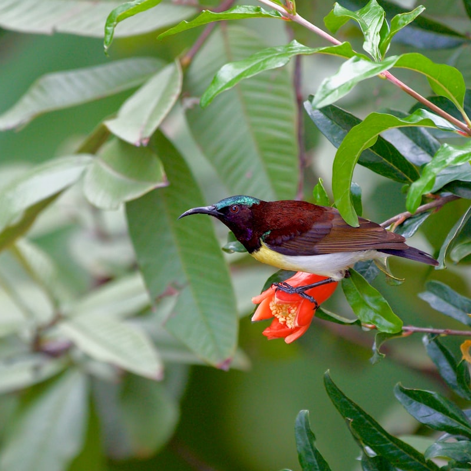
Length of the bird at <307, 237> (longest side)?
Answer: 9.7 cm.
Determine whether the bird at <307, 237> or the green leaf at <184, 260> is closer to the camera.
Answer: The bird.
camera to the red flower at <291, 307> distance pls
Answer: 35.3 cm.
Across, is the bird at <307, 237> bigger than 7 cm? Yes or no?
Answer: No.
